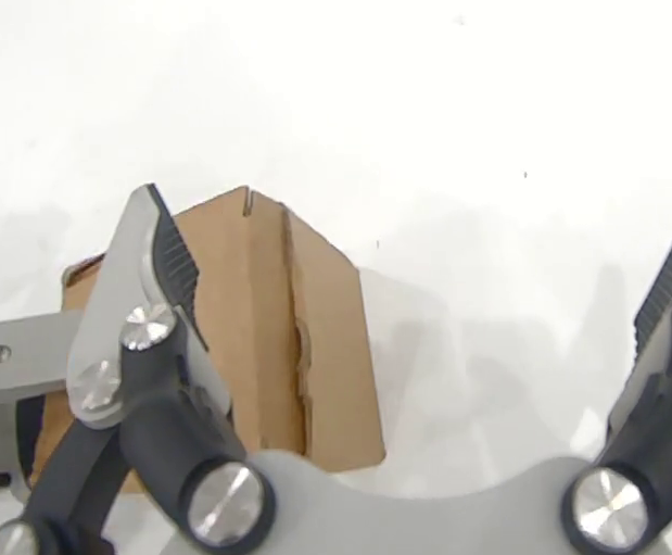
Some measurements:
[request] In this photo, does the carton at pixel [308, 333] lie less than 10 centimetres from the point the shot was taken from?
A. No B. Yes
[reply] A
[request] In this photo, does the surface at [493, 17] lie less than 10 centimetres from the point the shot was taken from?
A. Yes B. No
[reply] B
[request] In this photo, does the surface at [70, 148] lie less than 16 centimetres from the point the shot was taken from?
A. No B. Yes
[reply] A
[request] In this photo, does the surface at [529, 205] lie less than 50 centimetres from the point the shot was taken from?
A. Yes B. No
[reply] A
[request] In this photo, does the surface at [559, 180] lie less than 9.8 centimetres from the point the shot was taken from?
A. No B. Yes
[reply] A
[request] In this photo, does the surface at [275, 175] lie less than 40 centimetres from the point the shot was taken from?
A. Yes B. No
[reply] A
